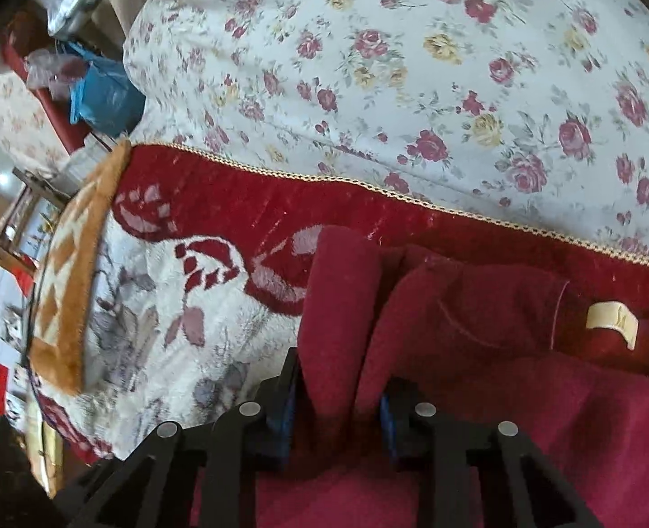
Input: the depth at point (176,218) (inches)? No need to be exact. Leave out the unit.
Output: 12
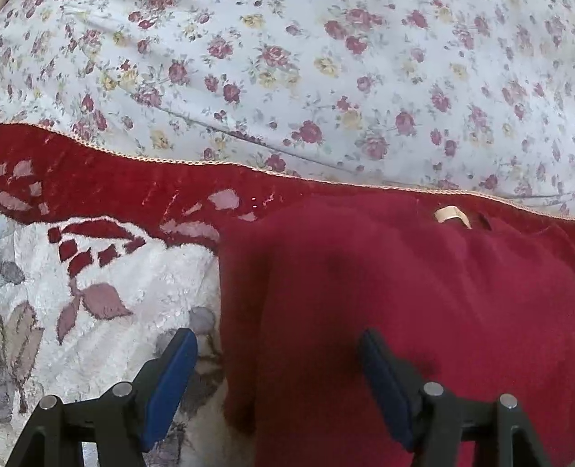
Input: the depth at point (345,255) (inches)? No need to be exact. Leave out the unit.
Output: 6
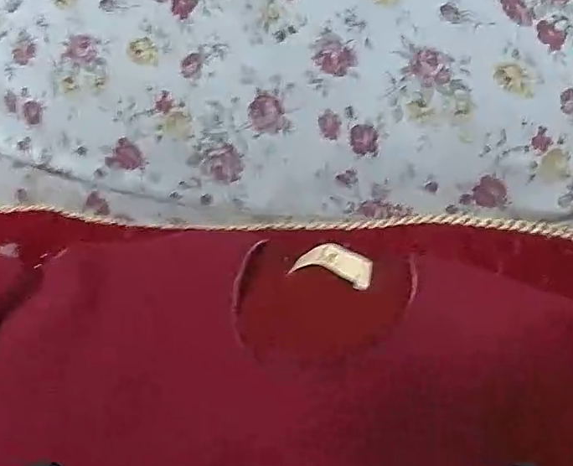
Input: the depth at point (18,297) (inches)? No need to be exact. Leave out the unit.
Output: 10
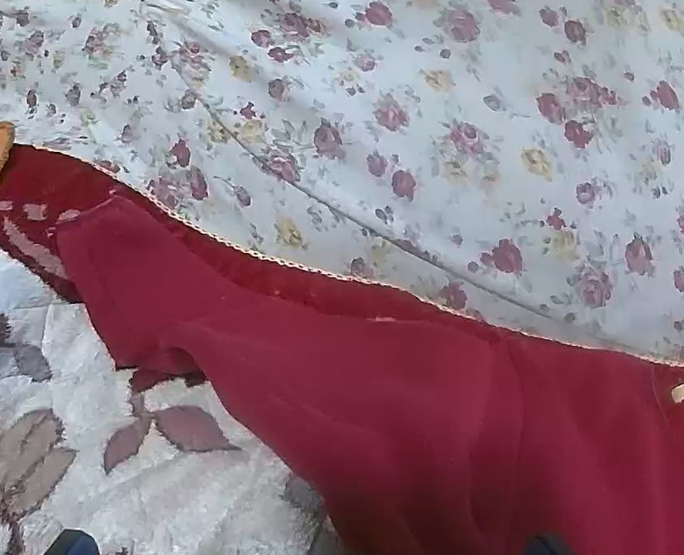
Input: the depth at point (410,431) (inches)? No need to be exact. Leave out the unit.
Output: 7
